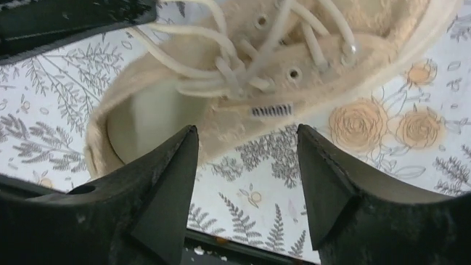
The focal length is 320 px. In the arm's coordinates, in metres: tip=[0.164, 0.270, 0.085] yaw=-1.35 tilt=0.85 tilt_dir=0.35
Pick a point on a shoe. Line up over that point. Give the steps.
Shoe: at (221, 90)
Going straight down, the gripper lands at: (253, 126)
Error right in the image ≈ -0.015 m
Error up in the image ≈ 0.020 m
Image right, in the arm's axes = (cos(yaw), sin(yaw)) = (cos(-1.35), sin(-1.35)) = (0.219, -0.976)
Image up, in the arm's axes = (-sin(yaw), cos(yaw)) = (0.976, 0.219)
Move = error right × image right + error up × image up = -0.015 × (0.219, -0.976) + 0.020 × (0.976, 0.219) = (0.016, 0.019) m
New position = tip + move = (0.164, 0.270) + (0.016, 0.019) = (0.180, 0.289) m
Length of the move = √(0.016² + 0.019²) = 0.025 m
Lined up before the move (within 0.02 m)? 0.025 ≥ 0.02, so no
